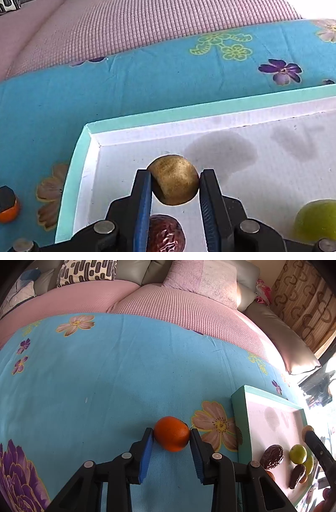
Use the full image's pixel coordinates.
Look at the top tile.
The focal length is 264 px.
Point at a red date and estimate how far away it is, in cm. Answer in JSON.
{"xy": [168, 244], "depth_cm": 14.4}
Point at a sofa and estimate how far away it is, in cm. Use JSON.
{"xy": [152, 8], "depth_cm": 43.4}
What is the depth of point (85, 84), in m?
0.32
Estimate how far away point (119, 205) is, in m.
0.10
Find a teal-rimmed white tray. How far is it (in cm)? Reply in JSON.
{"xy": [216, 104], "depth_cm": 21.7}
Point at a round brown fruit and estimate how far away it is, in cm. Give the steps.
Pixel: (174, 188)
Edges: (168, 154), (181, 204)
Apparent size = √((181 − 168)² + (204 − 154)²) = 52 px
Real size ≈ 2.4 cm
Depth = focal length × real size / apparent size = 264 × 2.4 / 52 = 12.2 cm
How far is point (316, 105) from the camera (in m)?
0.21
